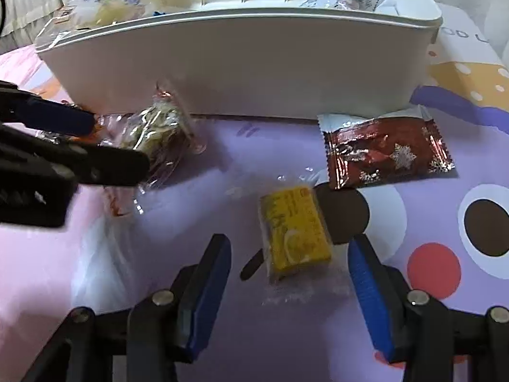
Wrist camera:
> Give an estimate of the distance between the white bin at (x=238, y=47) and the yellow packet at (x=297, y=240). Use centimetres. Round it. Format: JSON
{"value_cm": 11}
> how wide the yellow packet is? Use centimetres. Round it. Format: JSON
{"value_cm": 3}
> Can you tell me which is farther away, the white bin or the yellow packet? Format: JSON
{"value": "white bin"}
